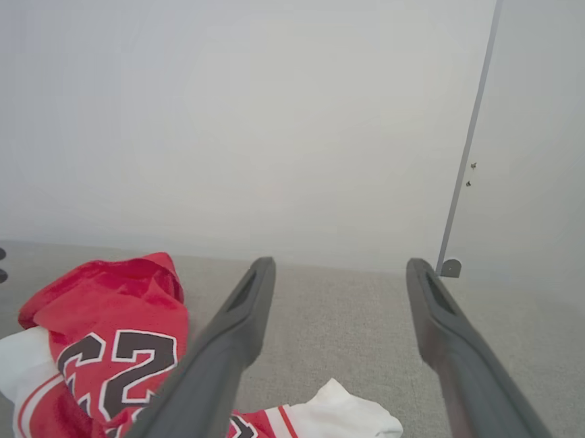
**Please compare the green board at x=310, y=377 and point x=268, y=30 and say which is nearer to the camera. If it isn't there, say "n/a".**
n/a

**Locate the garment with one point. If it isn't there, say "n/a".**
x=106, y=317

